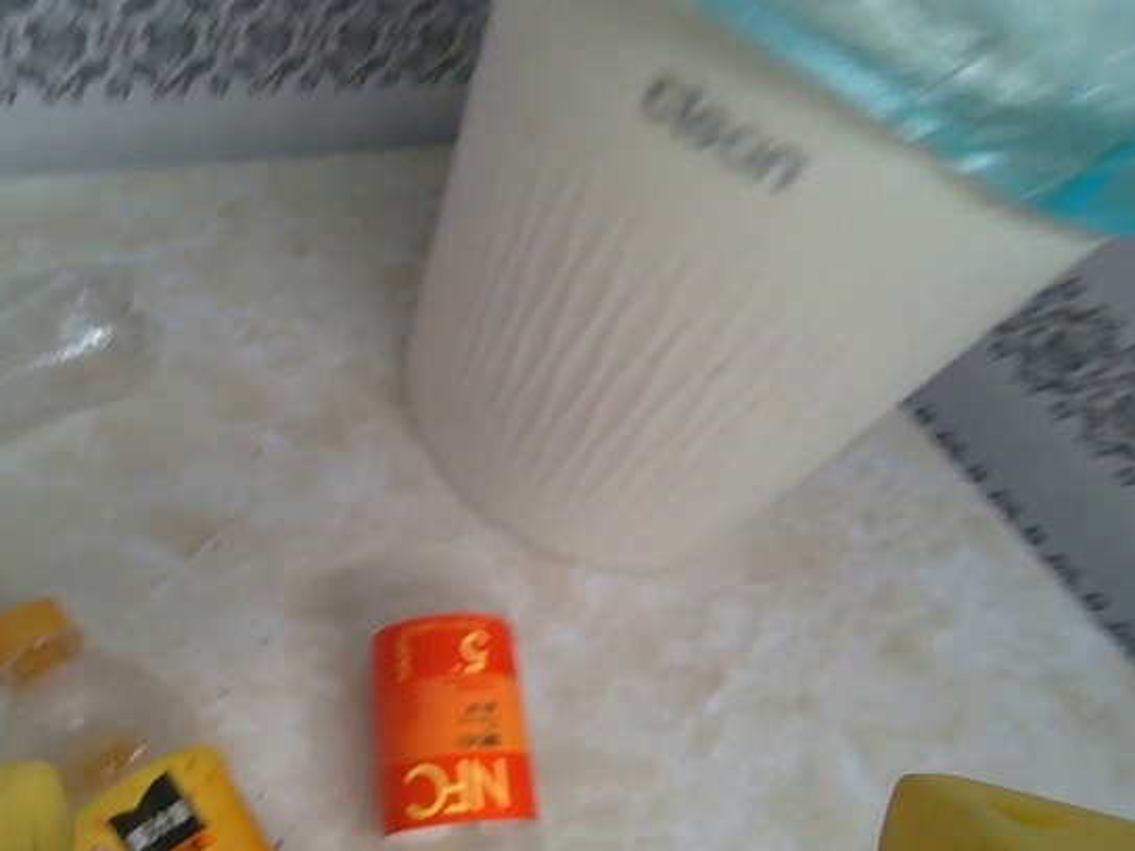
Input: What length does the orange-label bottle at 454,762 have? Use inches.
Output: About 2.9 in.
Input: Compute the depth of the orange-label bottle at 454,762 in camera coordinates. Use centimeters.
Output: Looks like 28.5 cm.
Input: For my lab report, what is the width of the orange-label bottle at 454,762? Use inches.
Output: Approximately 2.1 in.
